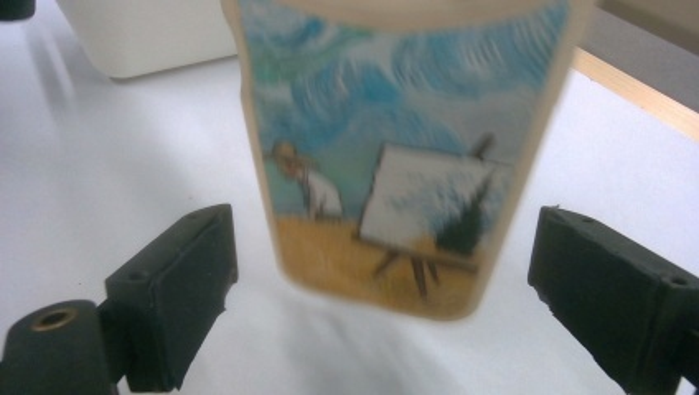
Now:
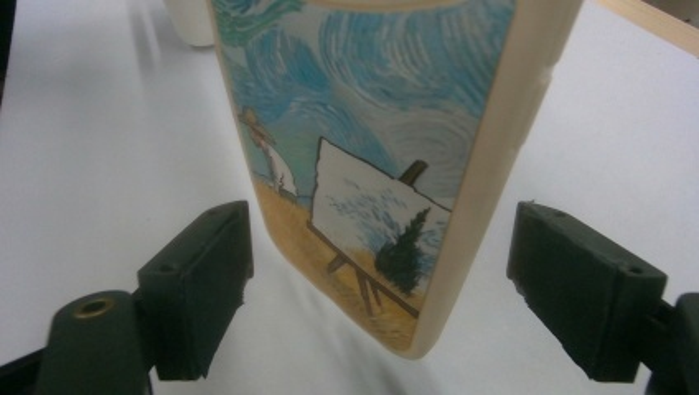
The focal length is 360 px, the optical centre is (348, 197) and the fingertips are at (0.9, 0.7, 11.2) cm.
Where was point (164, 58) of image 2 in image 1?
[78, 92]
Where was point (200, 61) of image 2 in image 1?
[125, 95]
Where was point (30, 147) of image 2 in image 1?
out of view
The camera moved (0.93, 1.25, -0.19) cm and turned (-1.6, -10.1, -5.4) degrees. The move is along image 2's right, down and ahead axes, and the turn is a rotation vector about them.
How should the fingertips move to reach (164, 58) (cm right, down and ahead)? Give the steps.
In image 1: (78, 92)
Lens distortion: small
Without the rotation = (78, 92) rotated by (1.6, 10.1, 5.4) degrees = (174, 73)
Disparity in y = 73 − 58 = 15 px
Pixels from centre = 73 − 197 = -124 px
Depth = (focal length × move down − pixels from centre × move ahead) / disparity = (360 × 1.25 − (-124) × (-0.19)) / 15 = (450 − 23.56) / 15 = 426.44 / 15 = 28.4 cm
Right of the camera ≈ -14.7 cm
Down from the camera ≈ -11.1 cm
Offset = (right, down, depth) − fingertips = (-14.7, -11.1, 28.4) − (0.9, 0.7, 11.2) = (-15.6, -11.8, 17.2) cm
Between the fingers? no
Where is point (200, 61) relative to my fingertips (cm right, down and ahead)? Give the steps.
In image 1: (125, 95)
Lens distortion: small
Without the rotation = (125, 95) rotated by (1.6, 10.1, 5.4) degrees = (213, 77)
Disparity in y = 77 − 61 = 16 px
Pixels from centre = 77 − 197 = -120 px
Depth = (focal length × move down − pixels from centre × move ahead) / disparity = (360 × 1.25 − (-120) × (-0.19)) / 16 = (450 − 22.8) / 16 = 427.2 / 16 = 26.7 cm
Right of the camera ≈ -11.1 cm
Down from the camera ≈ -10.2 cm
Offset = (right, down, depth) − fingertips = (-11.1, -10.2, 26.7) − (0.9, 0.7, 11.2) = (-12.0, -10.9, 15.5) cm
Between the fingers? no
